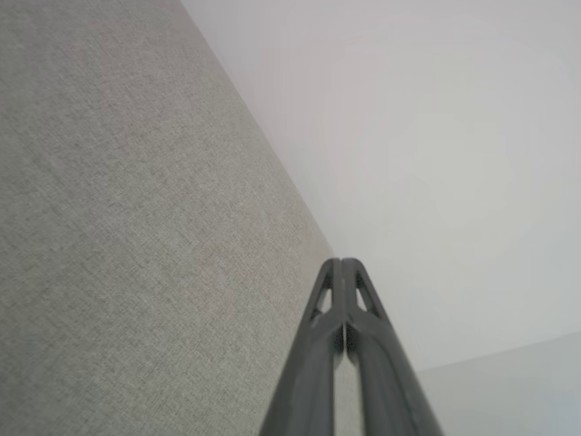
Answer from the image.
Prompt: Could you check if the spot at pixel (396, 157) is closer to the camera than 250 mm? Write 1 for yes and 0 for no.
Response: 0

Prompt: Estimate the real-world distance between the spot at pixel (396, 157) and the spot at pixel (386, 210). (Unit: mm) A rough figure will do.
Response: 108 mm

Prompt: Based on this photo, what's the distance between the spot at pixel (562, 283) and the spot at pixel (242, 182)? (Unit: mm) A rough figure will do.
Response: 717 mm

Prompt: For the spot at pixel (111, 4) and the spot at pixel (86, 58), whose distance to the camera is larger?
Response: The spot at pixel (111, 4)

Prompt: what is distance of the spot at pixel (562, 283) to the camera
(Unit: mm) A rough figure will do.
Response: 624 mm

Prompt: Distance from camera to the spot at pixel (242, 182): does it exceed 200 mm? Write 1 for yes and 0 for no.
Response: 1

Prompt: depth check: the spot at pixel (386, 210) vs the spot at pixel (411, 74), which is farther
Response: The spot at pixel (386, 210)

